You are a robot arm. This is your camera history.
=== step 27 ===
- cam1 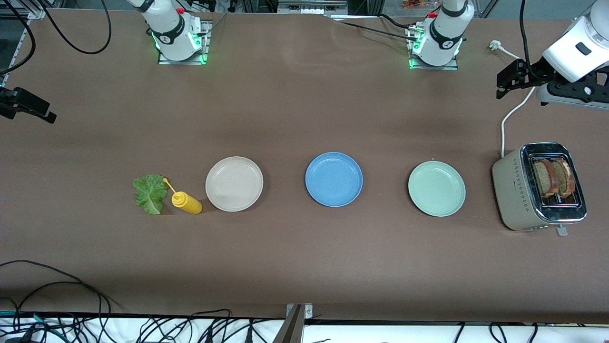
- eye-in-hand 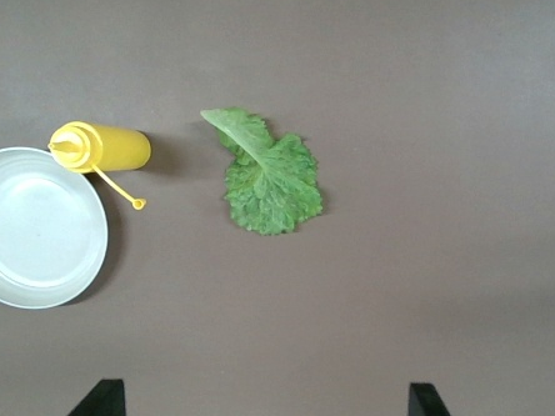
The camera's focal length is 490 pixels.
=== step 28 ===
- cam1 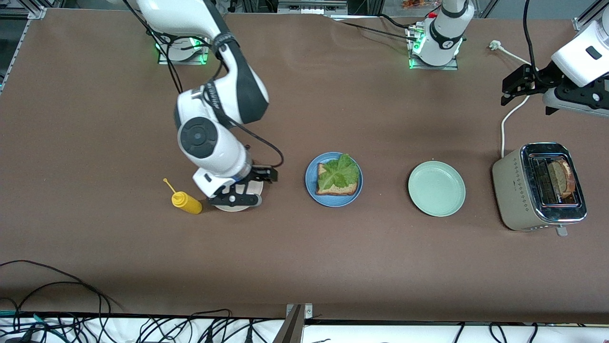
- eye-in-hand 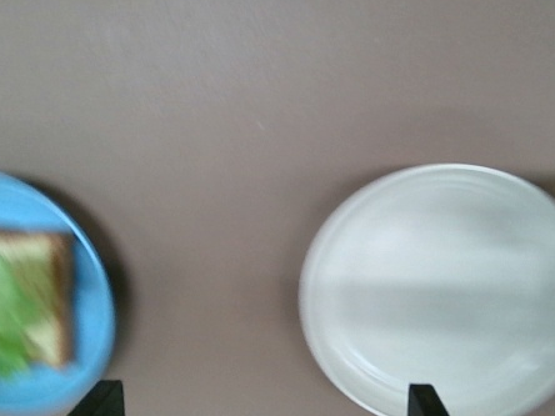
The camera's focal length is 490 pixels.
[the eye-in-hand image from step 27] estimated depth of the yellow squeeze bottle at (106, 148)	47.4 centimetres
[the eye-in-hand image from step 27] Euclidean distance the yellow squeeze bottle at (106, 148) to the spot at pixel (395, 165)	31.9 centimetres
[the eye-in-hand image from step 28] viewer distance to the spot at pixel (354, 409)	38.1 centimetres
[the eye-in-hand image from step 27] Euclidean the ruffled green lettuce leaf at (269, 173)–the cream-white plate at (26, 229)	31.3 centimetres
